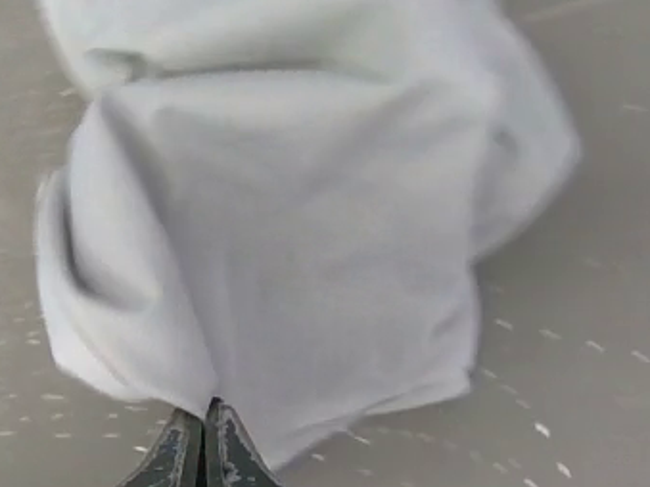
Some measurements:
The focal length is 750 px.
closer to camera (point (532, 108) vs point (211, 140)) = Point (211, 140)
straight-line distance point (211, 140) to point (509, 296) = 4.3 inches
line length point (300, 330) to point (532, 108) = 3.8 inches
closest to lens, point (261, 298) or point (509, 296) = Point (261, 298)
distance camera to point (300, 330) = 8.4 inches
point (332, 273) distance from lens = 8.3 inches
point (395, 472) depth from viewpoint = 9.5 inches
